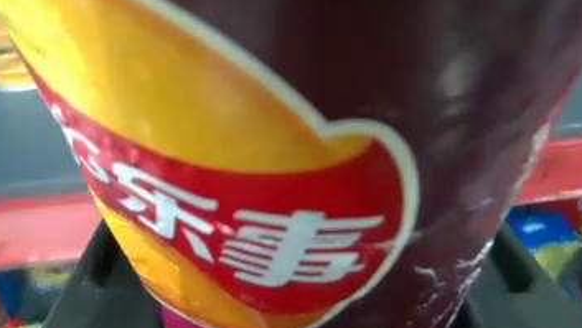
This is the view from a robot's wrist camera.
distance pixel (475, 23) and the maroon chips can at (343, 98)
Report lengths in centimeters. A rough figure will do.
1cm
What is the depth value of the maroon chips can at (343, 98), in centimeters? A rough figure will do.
4cm
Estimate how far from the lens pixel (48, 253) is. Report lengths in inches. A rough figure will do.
11in
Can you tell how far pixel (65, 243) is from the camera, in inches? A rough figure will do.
11in
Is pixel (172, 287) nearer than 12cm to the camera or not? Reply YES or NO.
YES
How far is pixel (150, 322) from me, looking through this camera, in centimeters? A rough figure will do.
8cm
